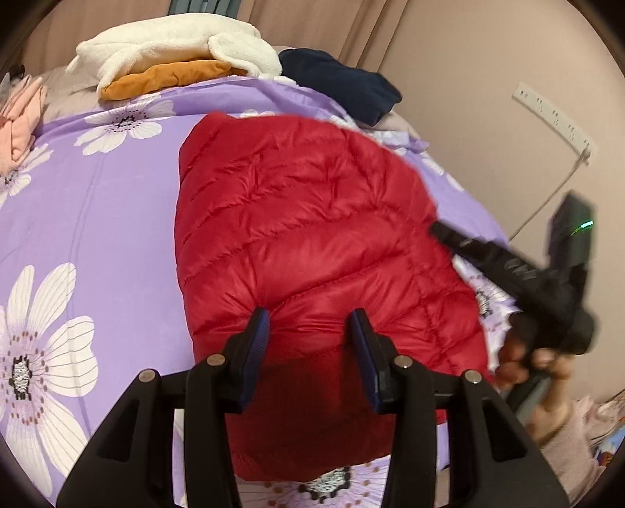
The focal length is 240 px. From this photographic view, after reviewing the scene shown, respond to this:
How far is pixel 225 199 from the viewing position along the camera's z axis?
0.133 meters

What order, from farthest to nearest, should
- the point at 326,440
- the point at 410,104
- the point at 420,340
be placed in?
the point at 410,104 → the point at 420,340 → the point at 326,440

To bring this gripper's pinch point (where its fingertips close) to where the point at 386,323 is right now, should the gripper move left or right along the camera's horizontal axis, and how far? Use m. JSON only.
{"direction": "right", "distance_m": 0.040}

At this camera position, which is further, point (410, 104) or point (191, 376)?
point (410, 104)

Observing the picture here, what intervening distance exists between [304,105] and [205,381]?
1.830ft

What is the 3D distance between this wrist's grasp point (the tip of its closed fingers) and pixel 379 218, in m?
0.073

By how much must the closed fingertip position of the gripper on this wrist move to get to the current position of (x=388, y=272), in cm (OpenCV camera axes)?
(4.3, -2.6, 0.1)

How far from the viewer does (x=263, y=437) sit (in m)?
0.089

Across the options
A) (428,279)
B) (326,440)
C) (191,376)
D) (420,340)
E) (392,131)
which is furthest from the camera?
(392,131)

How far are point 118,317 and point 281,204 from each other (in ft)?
0.559

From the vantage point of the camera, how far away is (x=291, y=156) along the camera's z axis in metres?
0.148

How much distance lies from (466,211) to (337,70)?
1.504 ft

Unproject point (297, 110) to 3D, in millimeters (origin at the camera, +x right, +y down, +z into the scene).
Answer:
(-34, -331, 471)

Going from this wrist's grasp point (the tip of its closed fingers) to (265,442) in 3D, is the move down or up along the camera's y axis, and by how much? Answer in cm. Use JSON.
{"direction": "down", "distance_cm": 5.4}

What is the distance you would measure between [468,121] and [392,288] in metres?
1.066

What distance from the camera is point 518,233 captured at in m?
0.663

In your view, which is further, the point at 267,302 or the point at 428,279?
the point at 428,279

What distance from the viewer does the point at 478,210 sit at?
18.44 inches

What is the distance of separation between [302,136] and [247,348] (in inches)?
5.55

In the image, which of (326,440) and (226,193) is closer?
(326,440)

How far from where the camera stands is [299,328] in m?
0.112

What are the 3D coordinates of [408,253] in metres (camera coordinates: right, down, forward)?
(0.060, -0.002, 0.143)

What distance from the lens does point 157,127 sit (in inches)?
13.38

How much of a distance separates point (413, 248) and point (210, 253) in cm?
12.4

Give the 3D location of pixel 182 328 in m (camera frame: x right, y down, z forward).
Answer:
(-0.107, 0.059, 0.169)

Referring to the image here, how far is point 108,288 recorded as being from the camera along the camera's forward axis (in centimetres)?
16.1

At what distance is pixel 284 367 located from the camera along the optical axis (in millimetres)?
102
